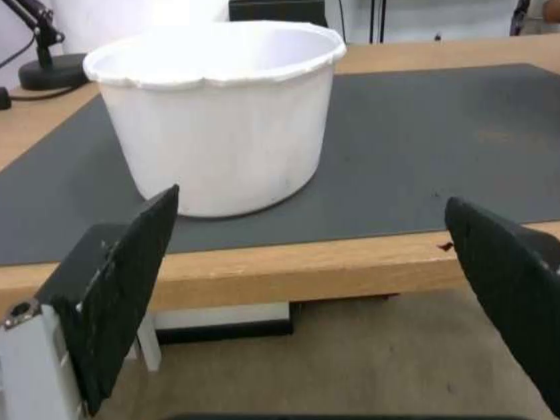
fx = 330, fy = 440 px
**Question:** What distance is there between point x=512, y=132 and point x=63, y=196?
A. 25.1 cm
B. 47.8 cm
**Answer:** B. 47.8 cm

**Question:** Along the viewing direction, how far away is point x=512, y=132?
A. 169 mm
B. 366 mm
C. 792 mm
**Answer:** B. 366 mm

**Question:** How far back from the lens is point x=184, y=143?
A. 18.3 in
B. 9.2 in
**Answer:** B. 9.2 in

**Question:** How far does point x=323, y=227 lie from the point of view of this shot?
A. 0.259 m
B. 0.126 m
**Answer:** A. 0.259 m

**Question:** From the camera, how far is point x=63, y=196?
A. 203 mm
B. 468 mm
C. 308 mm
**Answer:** C. 308 mm

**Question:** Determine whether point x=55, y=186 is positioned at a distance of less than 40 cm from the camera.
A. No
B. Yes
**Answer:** B. Yes

